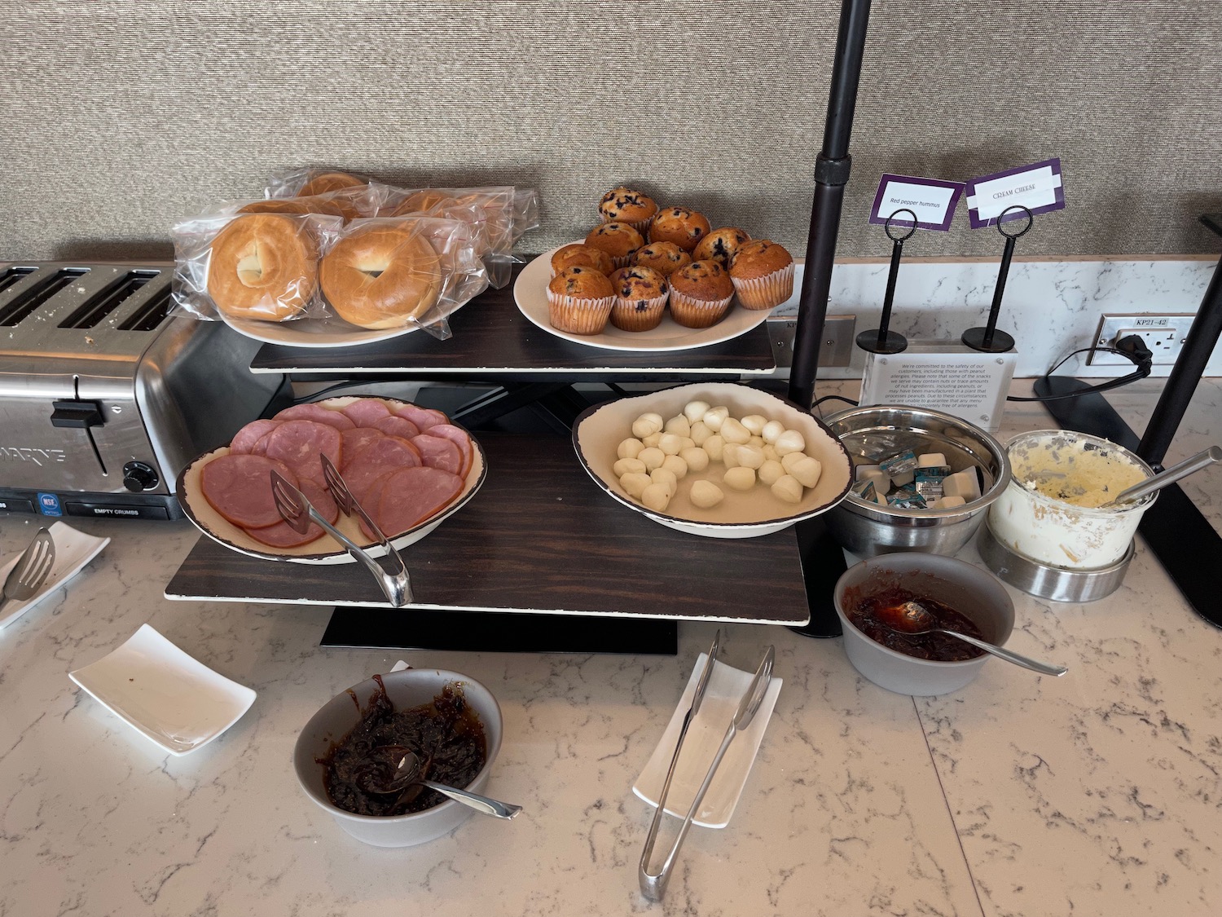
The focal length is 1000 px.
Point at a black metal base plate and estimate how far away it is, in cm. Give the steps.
Location: (498, 631)
Edges: (327, 626), (676, 636)
Span in pixels = sqrt((676 - 327)**2 + (636 - 626)**2) = 349 px
Physical span ~ 32.0 cm
Depth = focal length * physical span / span in pixels = 1000 * 32.0 / 349 = 91.7 cm
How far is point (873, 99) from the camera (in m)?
1.039
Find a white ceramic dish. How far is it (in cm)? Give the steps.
Location: (327, 540)
Edges: (190, 518), (478, 489)
Span in pixels = sqrt((478 - 190)**2 + (518 - 489)**2) = 289 px
Physical span ~ 24.3 cm
Depth = focal length * physical span / span in pixels = 1000 * 24.3 / 289 = 84.1 cm
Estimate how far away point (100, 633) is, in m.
0.927
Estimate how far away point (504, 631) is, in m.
0.917
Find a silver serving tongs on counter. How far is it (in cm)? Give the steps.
Location: (736, 726)
Edges: (643, 892), (767, 648)
Span in pixels = sqrt((767 - 643)**2 + (892 - 648)**2) = 274 px
Physical span ~ 22.3 cm
Depth = focal length * physical span / span in pixels = 1000 * 22.3 / 274 = 81.4 cm
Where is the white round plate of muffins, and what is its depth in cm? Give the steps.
Location: (618, 337)
Edges: (513, 296), (760, 323)
Span in pixels = sqrt((760 - 513)**2 + (323 - 296)**2) = 248 px
Physical span ~ 23.9 cm
Depth = focal length * physical span / span in pixels = 1000 * 23.9 / 248 = 96.4 cm
